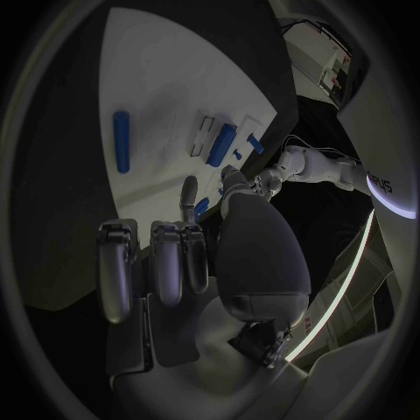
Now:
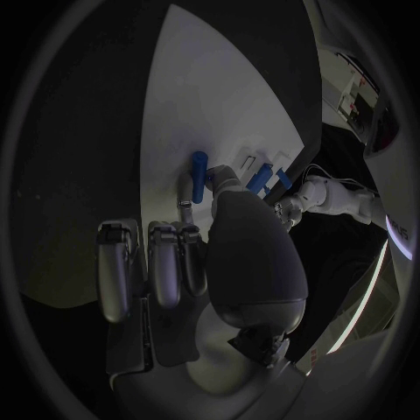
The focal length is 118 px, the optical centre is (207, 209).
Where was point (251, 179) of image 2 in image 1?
[214, 143]
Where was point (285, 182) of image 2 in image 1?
[256, 147]
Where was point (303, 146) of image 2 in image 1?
[275, 113]
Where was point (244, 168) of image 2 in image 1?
[204, 130]
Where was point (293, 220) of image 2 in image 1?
[273, 191]
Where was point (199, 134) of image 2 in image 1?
[149, 99]
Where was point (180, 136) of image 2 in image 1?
[131, 104]
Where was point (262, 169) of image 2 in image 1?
[225, 130]
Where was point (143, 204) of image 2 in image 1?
[108, 175]
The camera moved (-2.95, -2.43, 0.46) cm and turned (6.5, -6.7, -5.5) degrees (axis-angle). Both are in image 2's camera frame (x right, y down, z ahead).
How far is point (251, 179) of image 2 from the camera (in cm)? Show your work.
Same point in image 1: (214, 143)
Lens distortion: too large to triangulate
Depth ≈ 17.7 cm
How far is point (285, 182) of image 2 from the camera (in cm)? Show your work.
Same point in image 1: (256, 147)
Lens distortion: too large to triangulate
Depth ≈ 23.6 cm
